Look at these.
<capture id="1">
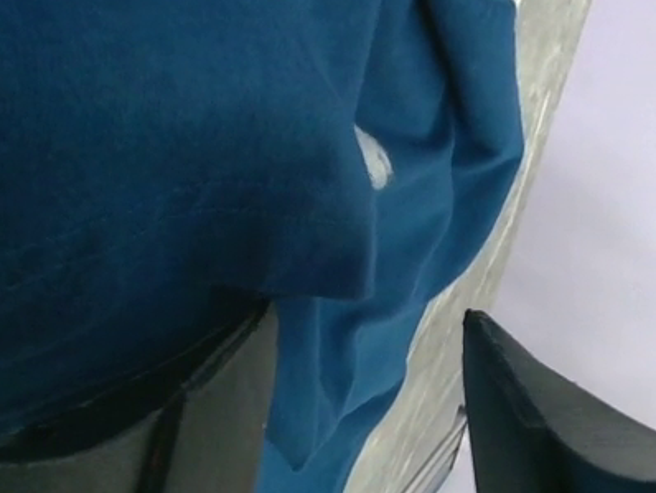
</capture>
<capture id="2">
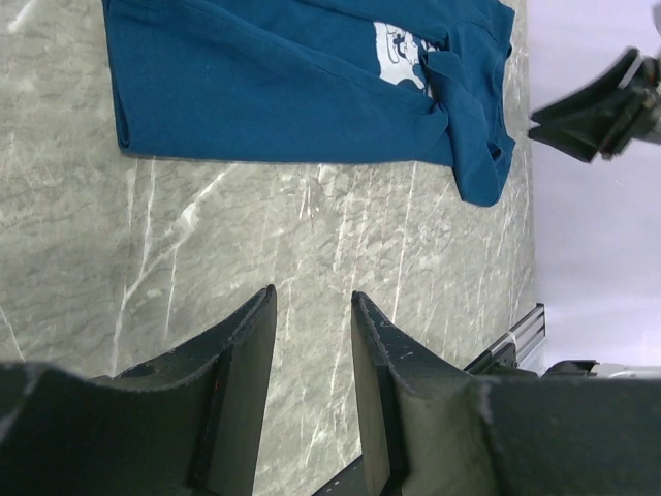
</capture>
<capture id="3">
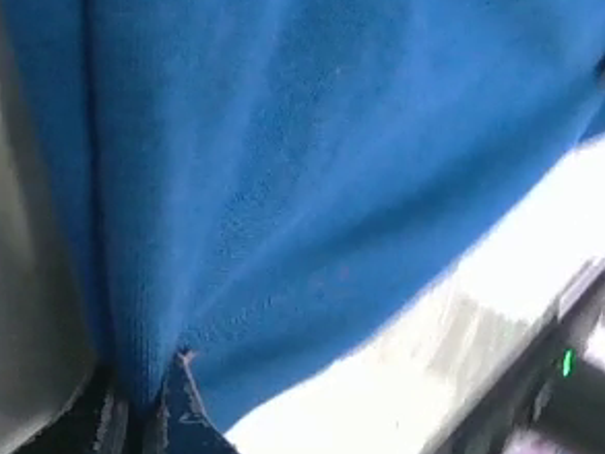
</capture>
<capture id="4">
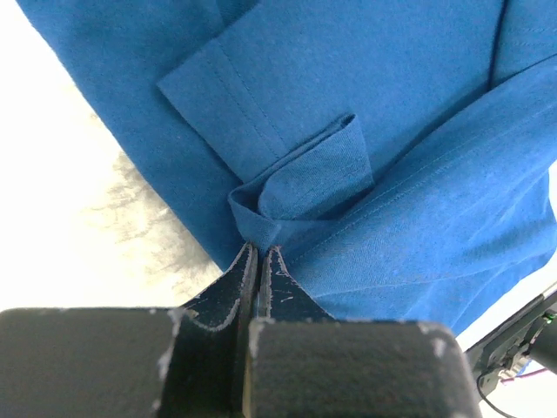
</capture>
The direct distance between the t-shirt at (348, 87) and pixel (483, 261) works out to 6 inches.
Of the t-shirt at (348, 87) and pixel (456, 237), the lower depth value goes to the t-shirt at (348, 87).
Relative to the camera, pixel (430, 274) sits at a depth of 8 inches.
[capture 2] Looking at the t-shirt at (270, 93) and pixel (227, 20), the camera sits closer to pixel (227, 20).
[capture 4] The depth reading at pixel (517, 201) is 9 inches.
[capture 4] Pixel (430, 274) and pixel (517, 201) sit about 3 inches from each other.
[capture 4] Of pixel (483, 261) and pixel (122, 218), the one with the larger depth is pixel (483, 261).
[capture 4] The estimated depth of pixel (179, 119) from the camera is 5 inches.
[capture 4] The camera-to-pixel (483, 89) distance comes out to 8 inches.
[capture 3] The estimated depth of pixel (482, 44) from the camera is 8 inches.
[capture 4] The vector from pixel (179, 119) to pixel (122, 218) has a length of 2 inches.
